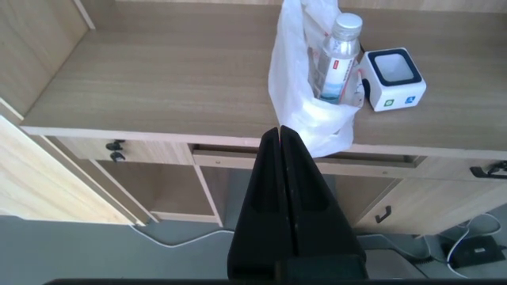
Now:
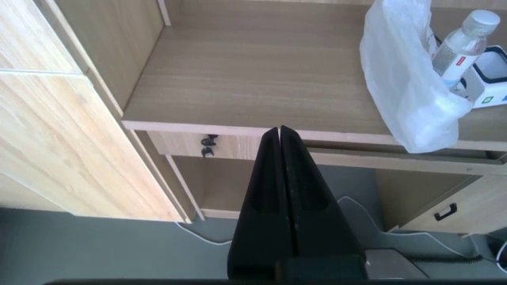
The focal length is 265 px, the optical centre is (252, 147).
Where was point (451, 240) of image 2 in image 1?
[403, 241]
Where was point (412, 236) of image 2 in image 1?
[365, 238]
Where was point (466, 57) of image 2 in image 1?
[339, 60]
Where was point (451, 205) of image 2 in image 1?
[387, 207]
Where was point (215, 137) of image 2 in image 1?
[122, 142]
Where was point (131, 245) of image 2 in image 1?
[83, 248]
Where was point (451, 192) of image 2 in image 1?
[383, 195]
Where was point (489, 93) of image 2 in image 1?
[388, 95]
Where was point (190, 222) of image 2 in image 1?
[143, 224]
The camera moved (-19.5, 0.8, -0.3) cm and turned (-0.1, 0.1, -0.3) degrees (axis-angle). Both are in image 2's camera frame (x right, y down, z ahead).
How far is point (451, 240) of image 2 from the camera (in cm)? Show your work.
Match in image 1: (403, 241)
Lens distortion: small
Without the rotation = (403, 241) rotated by (0.1, -0.1, 0.3) degrees = (402, 241)
Disparity in x = 402 - 451 = -49 px
Pixels from centre = 402 - 252 = 150 px
Depth = (focal length × move right - pixels from centre × move ahead) / disparity = (265 × (-19.5) - 150 × (-0.3)) / (-49) = (-5167.5 - (-45)) / (-49) = -5122.5 / (-49) = 104.5 cm
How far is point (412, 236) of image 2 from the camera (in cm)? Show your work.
Match in image 1: (365, 238)
Lens distortion: small
Without the rotation = (365, 238) rotated by (0.1, -0.1, 0.3) degrees = (364, 238)
Disparity in x = 364 - 412 = -48 px
Pixels from centre = 364 - 252 = 112 px
Depth = (focal length × move right - pixels from centre × move ahead) / disparity = (265 × (-19.5) - 112 × (-0.3)) / (-48) = (-5167.5 - (-33.6)) / (-48) = -5133.9 / (-48) = 107.0 cm
